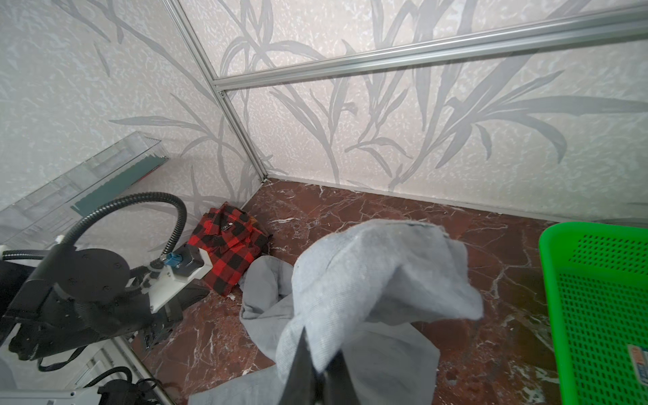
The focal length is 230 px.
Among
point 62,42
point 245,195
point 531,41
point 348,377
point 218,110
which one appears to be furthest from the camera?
point 245,195

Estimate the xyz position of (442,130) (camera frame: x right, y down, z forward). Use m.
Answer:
(0.317, -0.171, 0.566)

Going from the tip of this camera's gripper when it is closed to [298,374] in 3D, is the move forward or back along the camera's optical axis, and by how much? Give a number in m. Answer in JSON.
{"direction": "back", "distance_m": 0.027}

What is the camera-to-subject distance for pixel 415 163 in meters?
0.668

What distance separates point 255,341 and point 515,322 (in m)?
0.539

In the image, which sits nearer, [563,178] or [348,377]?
[348,377]

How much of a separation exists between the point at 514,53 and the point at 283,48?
1.692 ft

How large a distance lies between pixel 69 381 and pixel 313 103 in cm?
101.3

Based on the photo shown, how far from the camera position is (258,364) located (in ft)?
1.718

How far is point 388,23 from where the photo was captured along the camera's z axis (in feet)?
1.555

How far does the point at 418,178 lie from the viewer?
691 millimetres

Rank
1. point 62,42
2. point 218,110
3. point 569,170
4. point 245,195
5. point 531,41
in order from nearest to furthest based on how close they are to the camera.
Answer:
point 531,41, point 569,170, point 62,42, point 218,110, point 245,195

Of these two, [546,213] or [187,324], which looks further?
[187,324]

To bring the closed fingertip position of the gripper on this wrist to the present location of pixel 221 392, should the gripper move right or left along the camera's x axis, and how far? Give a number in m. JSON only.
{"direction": "left", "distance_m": 0.207}

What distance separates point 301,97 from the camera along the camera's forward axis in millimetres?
704

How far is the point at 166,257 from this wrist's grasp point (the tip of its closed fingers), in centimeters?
29.7

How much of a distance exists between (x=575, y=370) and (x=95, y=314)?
679 millimetres

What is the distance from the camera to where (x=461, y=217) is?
0.615m

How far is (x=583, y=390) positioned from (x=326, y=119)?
2.429 ft

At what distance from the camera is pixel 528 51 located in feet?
1.325

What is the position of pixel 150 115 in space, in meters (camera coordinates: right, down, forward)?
(-0.501, -0.253, 0.694)

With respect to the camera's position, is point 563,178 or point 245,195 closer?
point 563,178

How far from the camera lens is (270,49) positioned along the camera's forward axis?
0.645 m

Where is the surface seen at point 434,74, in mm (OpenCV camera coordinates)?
(260, -264, 496)

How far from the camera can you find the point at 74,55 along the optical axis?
0.546 meters

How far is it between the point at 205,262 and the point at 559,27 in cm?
61.8

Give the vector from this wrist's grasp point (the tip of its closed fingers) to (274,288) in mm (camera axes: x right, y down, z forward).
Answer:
(-107, 159, 509)
